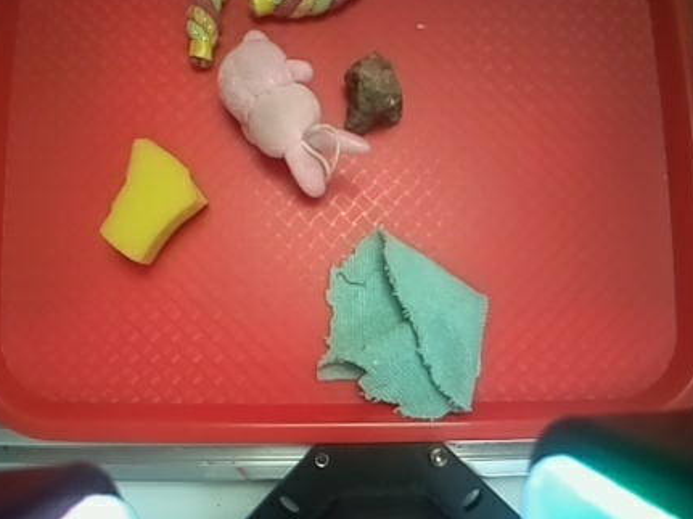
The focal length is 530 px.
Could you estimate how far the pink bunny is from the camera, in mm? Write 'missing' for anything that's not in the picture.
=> 256
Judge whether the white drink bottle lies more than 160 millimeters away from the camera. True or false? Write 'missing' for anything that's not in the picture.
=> missing
